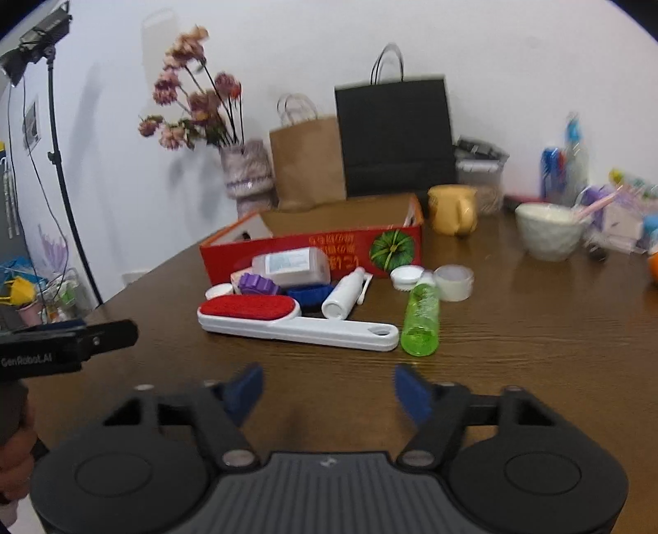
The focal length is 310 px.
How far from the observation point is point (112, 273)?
130.5cm

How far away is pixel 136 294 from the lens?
52.0cm

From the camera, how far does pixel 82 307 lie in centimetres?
154.5

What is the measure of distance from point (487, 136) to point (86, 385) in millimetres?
920

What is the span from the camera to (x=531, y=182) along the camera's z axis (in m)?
0.625

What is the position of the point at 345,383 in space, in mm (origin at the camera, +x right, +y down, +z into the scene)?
(13, 71, 245)

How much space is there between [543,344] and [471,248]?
0.261 meters

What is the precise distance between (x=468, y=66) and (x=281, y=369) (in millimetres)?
778

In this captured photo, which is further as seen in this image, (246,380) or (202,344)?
(202,344)

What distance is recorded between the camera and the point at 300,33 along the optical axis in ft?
1.956

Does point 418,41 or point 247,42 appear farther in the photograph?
point 247,42

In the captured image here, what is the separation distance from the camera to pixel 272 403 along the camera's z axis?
23.6 centimetres

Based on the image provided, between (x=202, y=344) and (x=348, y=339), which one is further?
(x=202, y=344)

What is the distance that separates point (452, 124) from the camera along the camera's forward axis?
0.626m

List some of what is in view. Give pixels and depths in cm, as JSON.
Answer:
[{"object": "lint brush", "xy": [296, 318], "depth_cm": 30.8}]

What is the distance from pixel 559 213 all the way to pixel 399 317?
1.170ft

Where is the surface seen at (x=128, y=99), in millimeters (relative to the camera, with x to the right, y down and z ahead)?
(-789, -771, 815)

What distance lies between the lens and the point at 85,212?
1173 millimetres
